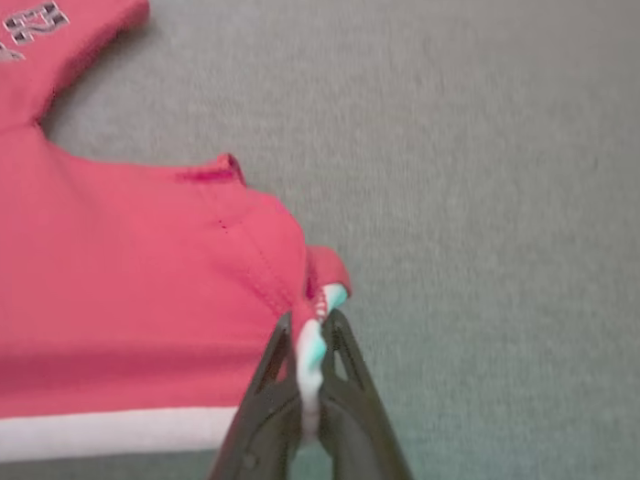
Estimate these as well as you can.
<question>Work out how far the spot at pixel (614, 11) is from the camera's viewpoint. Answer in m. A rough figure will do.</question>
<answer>It's roughly 0.31m from the lens.</answer>
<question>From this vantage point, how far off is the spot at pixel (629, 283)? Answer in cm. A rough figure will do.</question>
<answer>I'd estimate 20cm.</answer>
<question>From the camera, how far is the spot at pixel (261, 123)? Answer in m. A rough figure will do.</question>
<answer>Approximately 0.24m.</answer>
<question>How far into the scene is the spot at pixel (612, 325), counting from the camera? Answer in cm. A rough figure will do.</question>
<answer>Around 19cm.</answer>
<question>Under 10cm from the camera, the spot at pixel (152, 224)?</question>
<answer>no</answer>
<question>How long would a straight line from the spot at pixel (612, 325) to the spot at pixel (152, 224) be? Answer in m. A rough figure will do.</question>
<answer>It's about 0.20m.</answer>
